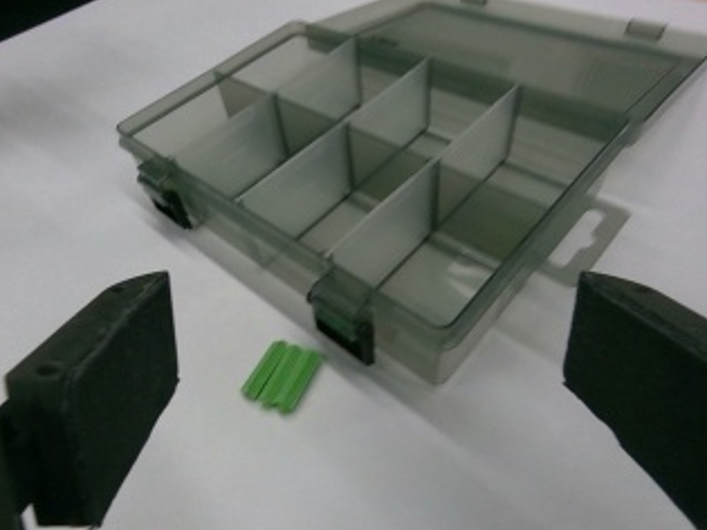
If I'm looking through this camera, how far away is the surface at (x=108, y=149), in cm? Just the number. 29.7
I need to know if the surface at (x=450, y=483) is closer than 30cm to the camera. yes
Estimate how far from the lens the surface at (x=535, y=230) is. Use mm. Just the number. 164
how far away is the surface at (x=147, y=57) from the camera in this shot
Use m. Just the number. 0.374
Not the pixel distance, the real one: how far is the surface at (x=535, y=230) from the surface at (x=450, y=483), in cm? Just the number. 8.6
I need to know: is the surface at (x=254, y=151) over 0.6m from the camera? no
